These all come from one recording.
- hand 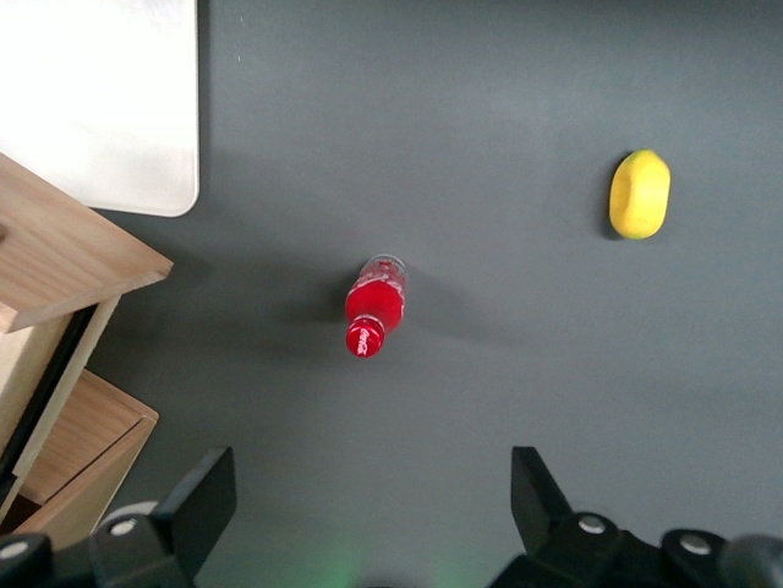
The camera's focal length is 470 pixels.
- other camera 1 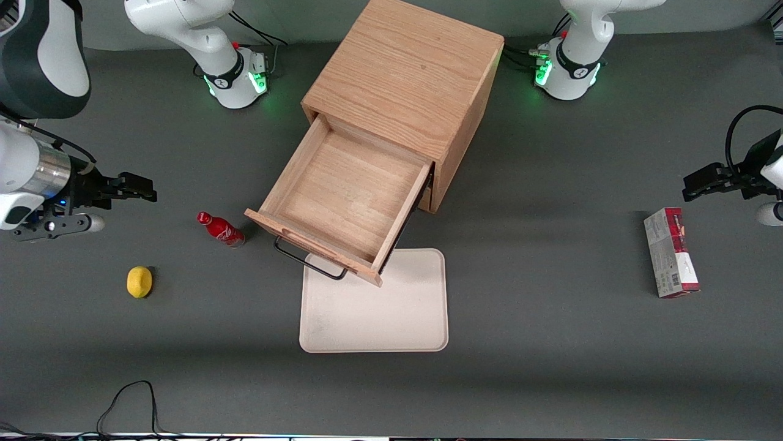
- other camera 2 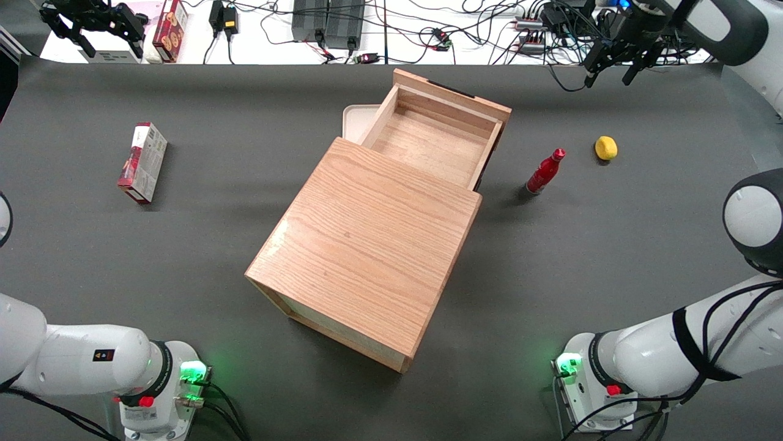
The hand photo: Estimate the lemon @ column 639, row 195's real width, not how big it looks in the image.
Approx. 5.4 centimeters
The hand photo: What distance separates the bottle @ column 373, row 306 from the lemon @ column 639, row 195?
Approx. 27.7 centimeters
